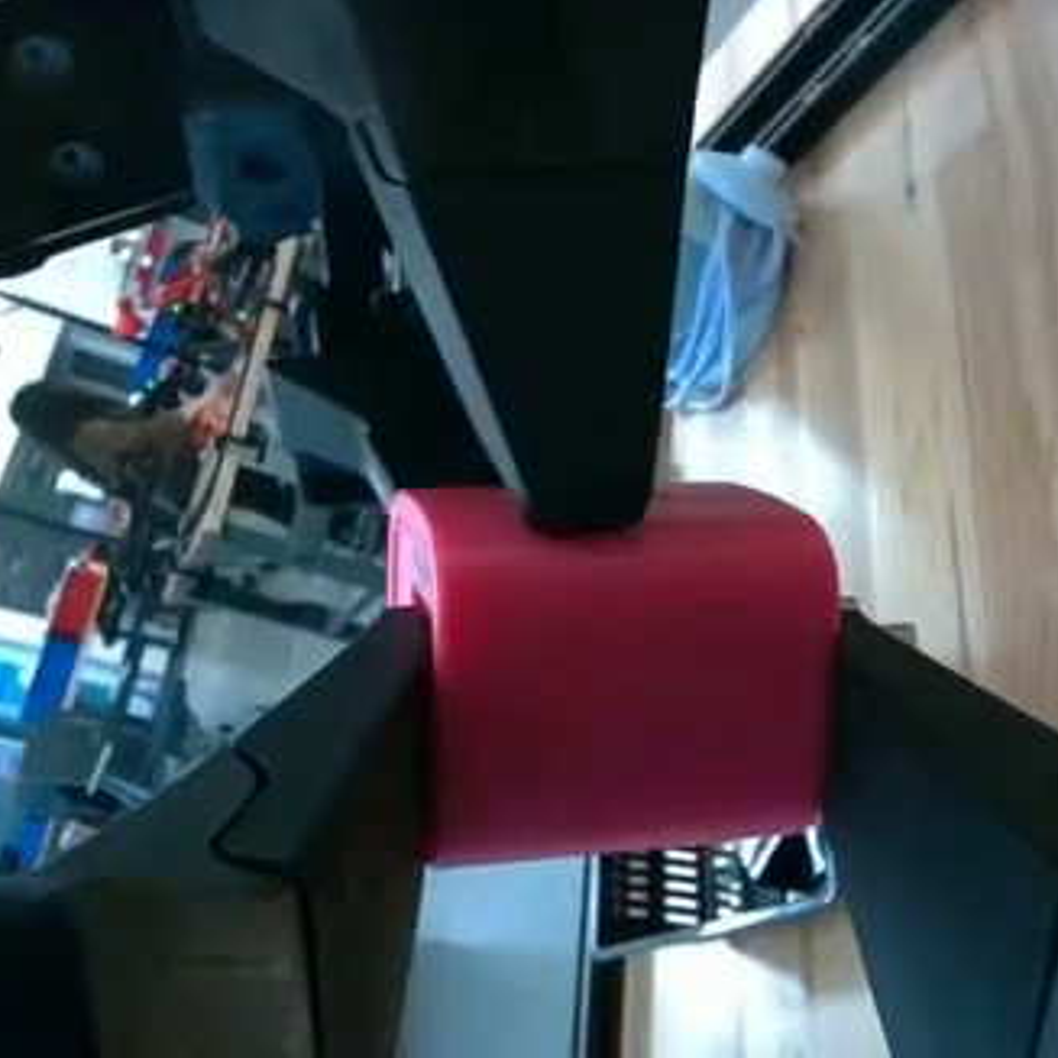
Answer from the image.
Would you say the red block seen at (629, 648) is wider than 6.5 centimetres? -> No
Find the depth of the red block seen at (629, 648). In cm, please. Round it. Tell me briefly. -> Measured from the camera, the red block seen at (629, 648) is 9 centimetres away.
